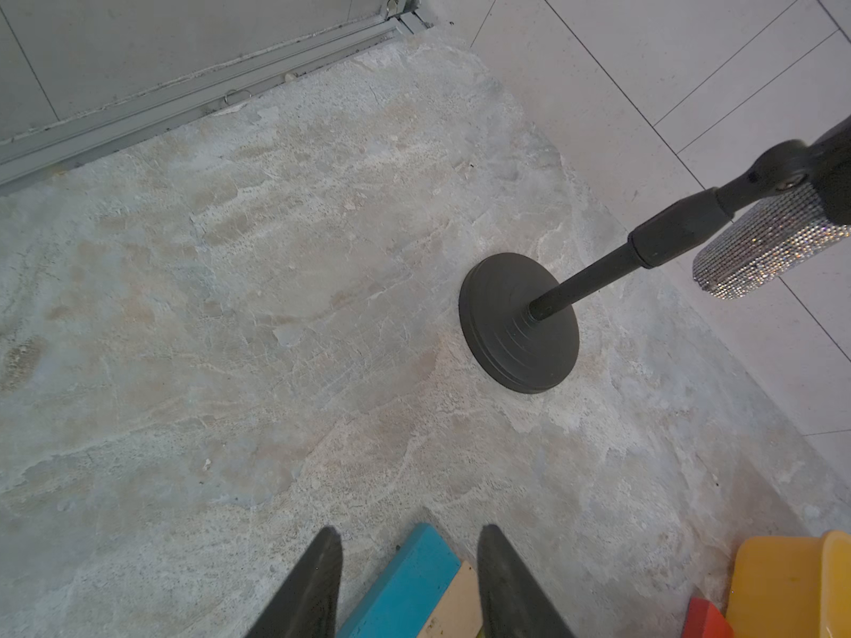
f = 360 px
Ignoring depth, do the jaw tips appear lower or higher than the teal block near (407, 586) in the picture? higher
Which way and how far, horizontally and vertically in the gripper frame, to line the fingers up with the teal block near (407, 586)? left by 0.2 centimetres; down by 10.9 centimetres
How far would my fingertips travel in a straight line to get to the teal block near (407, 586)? 12.0 centimetres
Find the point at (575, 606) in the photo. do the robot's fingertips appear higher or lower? higher
